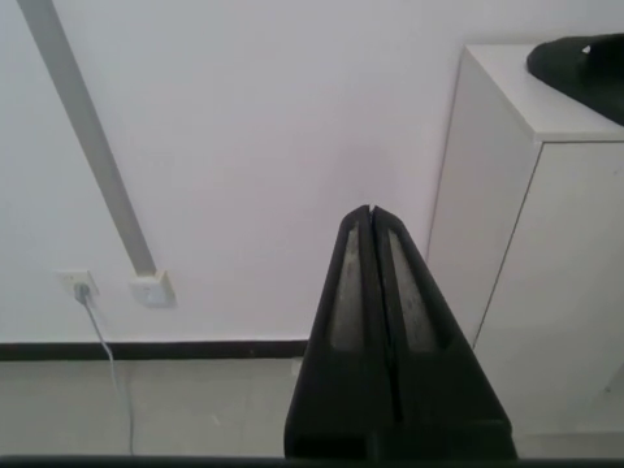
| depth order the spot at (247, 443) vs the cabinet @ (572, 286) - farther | spot at (247, 443) |
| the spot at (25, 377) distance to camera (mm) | 850 |
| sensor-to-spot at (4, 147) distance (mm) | 577 |
